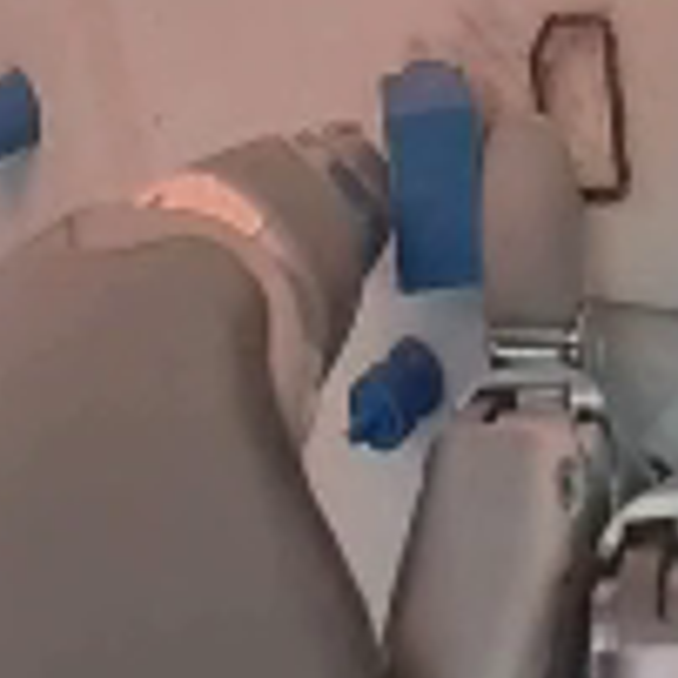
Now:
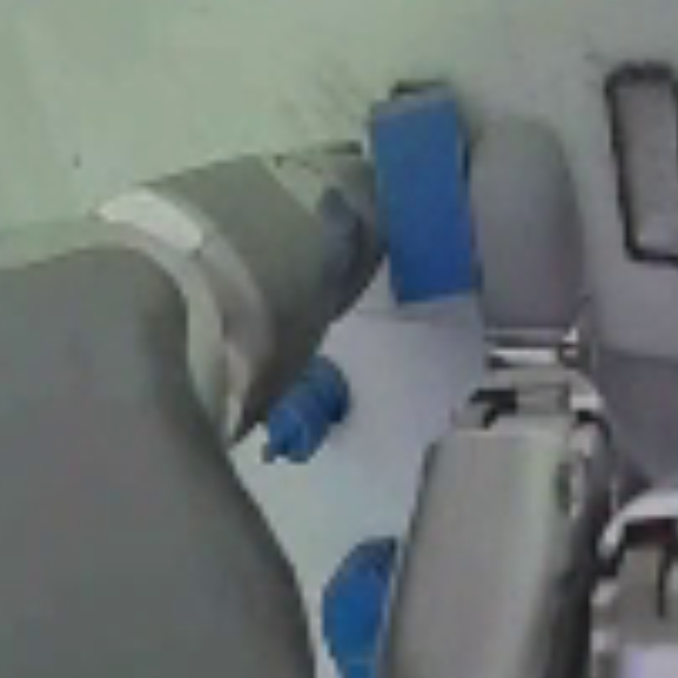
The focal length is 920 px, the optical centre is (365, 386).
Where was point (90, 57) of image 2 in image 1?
[190, 0]
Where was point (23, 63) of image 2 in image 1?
[113, 9]
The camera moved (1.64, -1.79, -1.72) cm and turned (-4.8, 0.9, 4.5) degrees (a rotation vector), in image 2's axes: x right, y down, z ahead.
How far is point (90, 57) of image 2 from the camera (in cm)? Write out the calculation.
Same point in image 1: (190, 0)
Lens distortion: too large to triangulate
Estimated depth ≈ 19.5 cm
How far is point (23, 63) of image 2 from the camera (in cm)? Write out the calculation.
Same point in image 1: (113, 9)
Lens distortion: too large to triangulate
Estimated depth ≈ 20.9 cm
